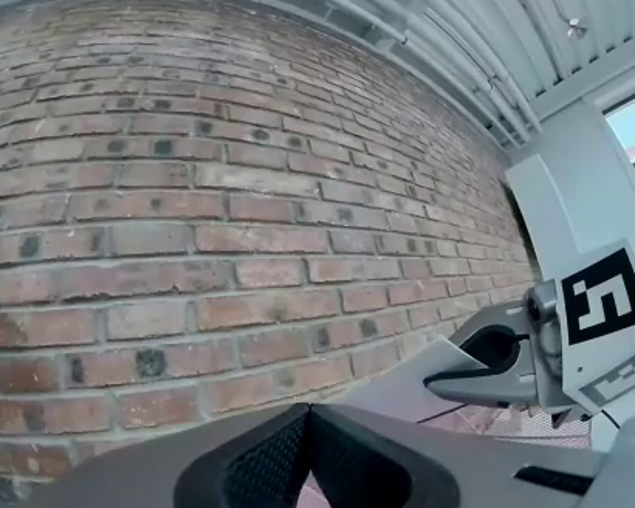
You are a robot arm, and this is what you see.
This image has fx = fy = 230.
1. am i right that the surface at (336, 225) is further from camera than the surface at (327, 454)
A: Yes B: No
A: Yes
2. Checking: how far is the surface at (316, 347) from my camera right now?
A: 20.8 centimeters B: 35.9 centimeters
B: 35.9 centimeters
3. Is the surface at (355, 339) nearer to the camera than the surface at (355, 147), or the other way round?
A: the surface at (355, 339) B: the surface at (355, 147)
A: the surface at (355, 339)
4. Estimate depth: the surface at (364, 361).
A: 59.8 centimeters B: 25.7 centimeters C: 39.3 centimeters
C: 39.3 centimeters
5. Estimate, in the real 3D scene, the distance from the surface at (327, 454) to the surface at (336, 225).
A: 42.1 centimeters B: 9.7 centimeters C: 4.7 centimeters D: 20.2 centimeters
A: 42.1 centimeters
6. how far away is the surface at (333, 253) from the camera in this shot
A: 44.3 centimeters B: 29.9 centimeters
A: 44.3 centimeters
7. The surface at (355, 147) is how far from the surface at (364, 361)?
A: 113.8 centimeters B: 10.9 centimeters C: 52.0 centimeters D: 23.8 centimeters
C: 52.0 centimeters
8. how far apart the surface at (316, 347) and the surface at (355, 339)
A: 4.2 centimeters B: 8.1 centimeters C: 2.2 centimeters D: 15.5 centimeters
B: 8.1 centimeters
